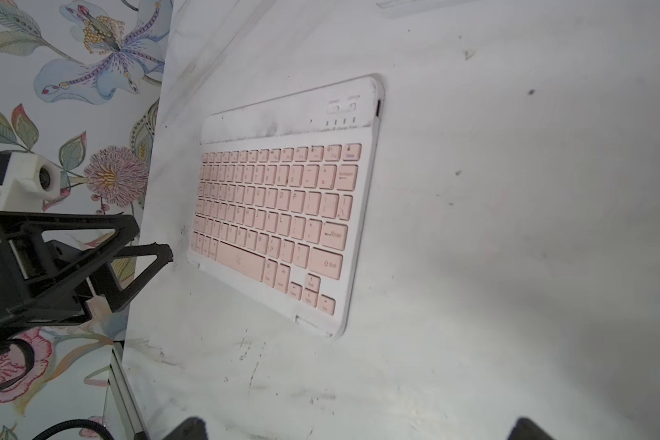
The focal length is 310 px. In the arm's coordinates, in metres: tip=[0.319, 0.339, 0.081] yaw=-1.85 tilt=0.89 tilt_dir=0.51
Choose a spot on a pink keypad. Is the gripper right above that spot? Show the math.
Pink keypad: at (281, 207)
Where the gripper would land: (450, 394)
Offset right in the picture: about -0.132 m
Offset up in the picture: about 0.106 m
Picture right, in the arm's axes = (cos(yaw), sin(yaw)) = (cos(-1.85), sin(-1.85)) = (-0.276, -0.961)
Picture up, in the arm's axes = (-sin(yaw), cos(yaw)) = (0.961, -0.276)
Move = offset right * picture right + offset up * picture up = -0.132 * (-0.276, -0.961) + 0.106 * (0.961, -0.276) = (0.138, 0.098) m
Target = tip + move = (0.319, 0.339) + (0.138, 0.098) = (0.457, 0.437) m
Distance to move = sqrt(0.138^2 + 0.098^2) = 0.169 m
Lined up (within 0.02 m)? 0.169 >= 0.02, so no
